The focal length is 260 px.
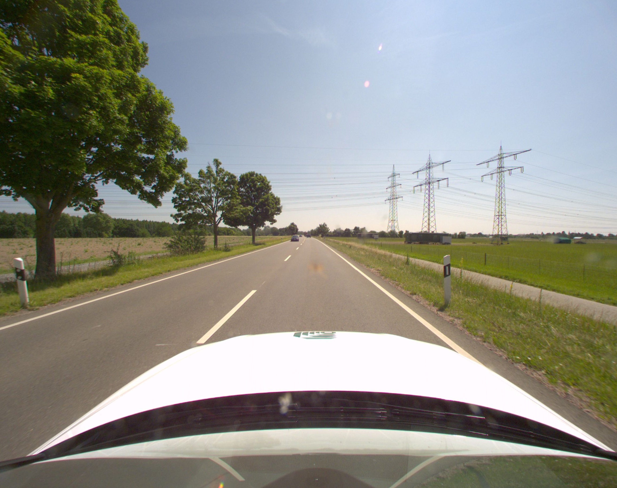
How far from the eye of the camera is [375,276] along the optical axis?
9293 mm

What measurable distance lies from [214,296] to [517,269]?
2100 cm

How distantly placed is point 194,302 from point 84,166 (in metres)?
4.91

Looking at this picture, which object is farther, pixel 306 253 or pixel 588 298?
pixel 306 253

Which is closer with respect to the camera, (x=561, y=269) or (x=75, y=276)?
(x=75, y=276)

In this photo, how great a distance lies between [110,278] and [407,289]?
9.87 m

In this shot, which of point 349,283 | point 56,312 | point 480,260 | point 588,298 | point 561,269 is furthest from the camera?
point 480,260

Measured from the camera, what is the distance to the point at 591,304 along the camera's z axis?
32.6 ft

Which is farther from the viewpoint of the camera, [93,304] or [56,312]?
[93,304]

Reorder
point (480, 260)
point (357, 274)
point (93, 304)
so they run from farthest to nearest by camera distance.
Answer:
1. point (480, 260)
2. point (357, 274)
3. point (93, 304)

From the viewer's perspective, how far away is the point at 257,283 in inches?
318

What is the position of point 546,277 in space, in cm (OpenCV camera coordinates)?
(1420, 197, 1543)

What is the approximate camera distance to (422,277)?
9.71m

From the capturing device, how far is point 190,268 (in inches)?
473

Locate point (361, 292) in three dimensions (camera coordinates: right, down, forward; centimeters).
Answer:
(134, 122, 668)

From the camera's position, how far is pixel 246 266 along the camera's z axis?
1245 centimetres

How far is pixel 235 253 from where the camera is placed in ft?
69.1

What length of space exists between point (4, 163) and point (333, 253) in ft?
55.9

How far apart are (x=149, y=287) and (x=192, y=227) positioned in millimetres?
17437

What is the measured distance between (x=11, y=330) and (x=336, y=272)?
8472mm

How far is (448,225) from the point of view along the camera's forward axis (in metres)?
5.64

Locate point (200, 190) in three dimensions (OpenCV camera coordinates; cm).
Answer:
(-903, -441, 2171)

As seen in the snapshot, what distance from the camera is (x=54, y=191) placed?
9.20 m
